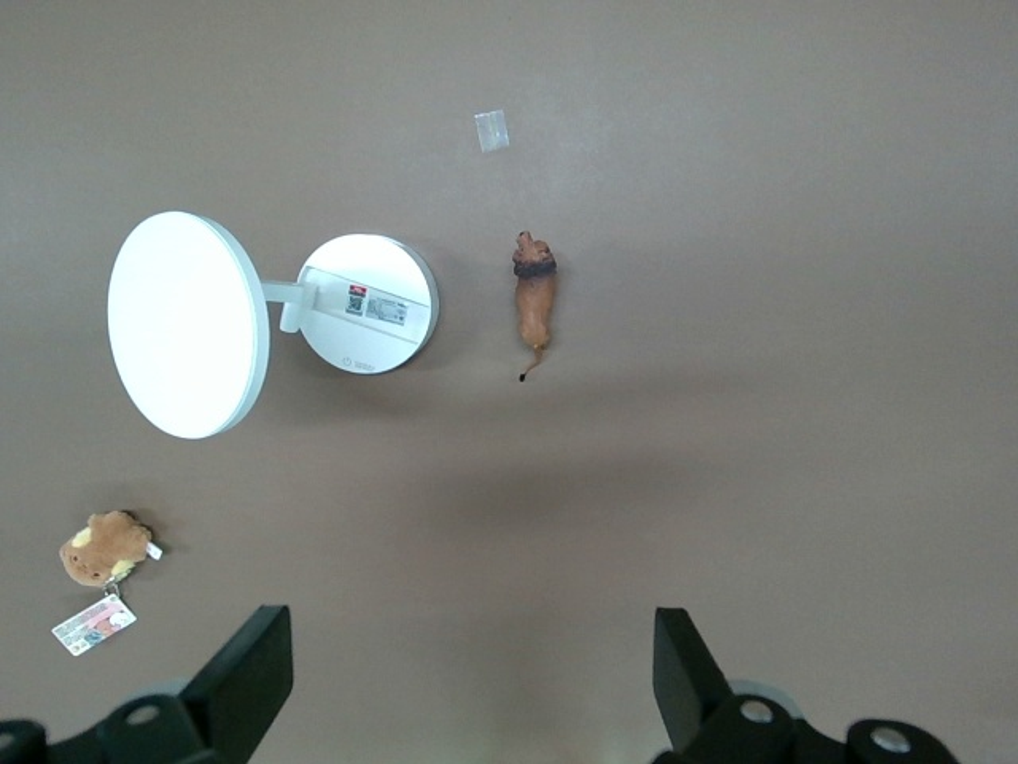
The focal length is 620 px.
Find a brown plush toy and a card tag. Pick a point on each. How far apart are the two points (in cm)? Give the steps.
Brown plush toy: at (101, 556), depth: about 59.0 cm
Card tag: at (107, 616), depth: about 63.7 cm
Difference in the image plane: about 8.0 cm
Depth difference = 63.7 - 59.0 = 4.7 cm
Total distance = sqrt(difference in the image plane^2 + depth difference^2) = sqrt(8.0^2 + 4.7^2) = 9.3 cm
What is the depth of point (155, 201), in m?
0.545
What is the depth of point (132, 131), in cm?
53.4
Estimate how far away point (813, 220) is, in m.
0.514
